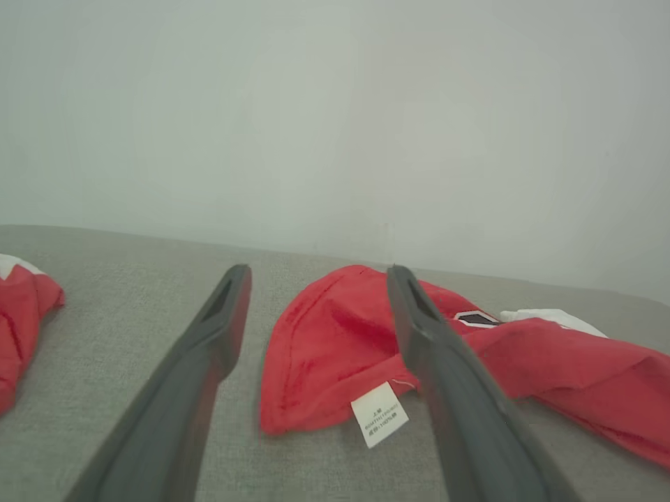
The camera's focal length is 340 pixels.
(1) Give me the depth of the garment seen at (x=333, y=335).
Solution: 27.4 centimetres
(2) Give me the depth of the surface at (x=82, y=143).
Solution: 47.9 centimetres
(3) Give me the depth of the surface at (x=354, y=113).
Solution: 53.9 centimetres
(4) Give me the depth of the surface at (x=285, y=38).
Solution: 47.9 centimetres
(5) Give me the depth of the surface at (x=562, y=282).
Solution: 76.0 centimetres
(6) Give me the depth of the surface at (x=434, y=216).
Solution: 64.1 centimetres
